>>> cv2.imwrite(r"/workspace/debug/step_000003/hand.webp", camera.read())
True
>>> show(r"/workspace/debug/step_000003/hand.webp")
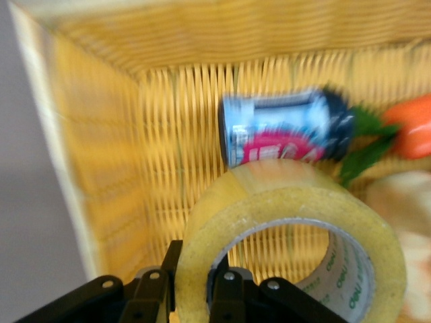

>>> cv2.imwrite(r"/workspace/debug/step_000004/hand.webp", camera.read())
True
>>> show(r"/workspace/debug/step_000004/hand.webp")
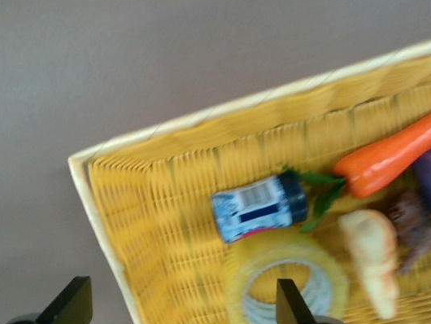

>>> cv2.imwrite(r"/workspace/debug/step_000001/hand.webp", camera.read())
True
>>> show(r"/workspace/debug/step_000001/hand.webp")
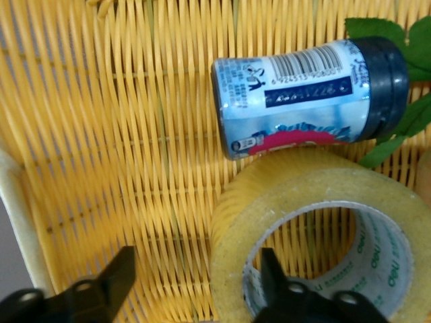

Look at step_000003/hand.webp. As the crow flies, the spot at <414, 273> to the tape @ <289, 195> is 147 mm.
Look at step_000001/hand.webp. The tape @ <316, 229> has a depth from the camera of 170 mm.
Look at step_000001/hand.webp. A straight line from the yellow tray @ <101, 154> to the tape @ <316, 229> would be 142 mm long.
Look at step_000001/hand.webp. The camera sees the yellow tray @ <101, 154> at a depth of 148 mm.
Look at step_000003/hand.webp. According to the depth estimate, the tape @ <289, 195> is 110 mm from the camera.
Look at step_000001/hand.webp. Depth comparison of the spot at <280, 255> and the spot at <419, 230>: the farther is the spot at <280, 255>.
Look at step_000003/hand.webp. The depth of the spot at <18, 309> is 242 mm.
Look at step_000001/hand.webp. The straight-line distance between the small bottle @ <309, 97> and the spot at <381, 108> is 31 mm.
